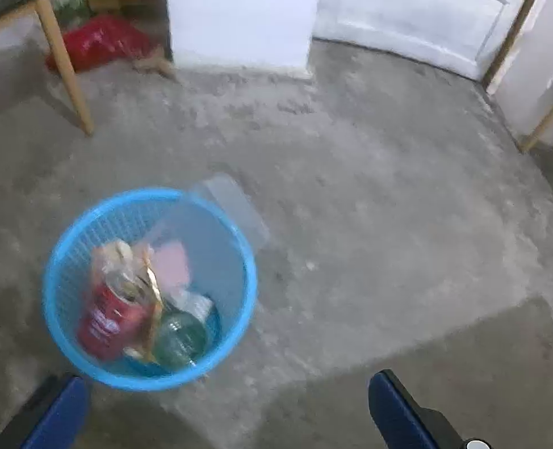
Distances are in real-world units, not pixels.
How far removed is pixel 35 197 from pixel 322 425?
72.3 centimetres

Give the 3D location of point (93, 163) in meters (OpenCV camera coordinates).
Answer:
(-0.394, -0.149, 0.692)

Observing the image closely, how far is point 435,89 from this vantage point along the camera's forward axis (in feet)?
3.52

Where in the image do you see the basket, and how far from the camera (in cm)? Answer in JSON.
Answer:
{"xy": [240, 305], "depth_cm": 36.6}

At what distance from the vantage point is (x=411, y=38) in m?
1.08

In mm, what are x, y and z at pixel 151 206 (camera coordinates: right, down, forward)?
(-158, -26, 427)

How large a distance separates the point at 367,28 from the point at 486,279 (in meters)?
0.89

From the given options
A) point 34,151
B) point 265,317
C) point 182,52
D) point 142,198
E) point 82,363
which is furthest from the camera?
point 182,52

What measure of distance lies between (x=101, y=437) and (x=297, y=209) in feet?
1.78

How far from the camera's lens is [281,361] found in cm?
52.5

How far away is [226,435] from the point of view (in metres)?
0.45

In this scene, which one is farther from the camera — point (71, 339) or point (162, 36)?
point (162, 36)

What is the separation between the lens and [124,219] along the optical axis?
42.5 centimetres

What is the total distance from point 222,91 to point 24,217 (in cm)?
57.2

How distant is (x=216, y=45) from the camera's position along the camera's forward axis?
874 mm

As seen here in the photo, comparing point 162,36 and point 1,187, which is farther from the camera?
point 162,36

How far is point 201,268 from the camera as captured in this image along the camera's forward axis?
15.63 inches

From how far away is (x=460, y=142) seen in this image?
925mm
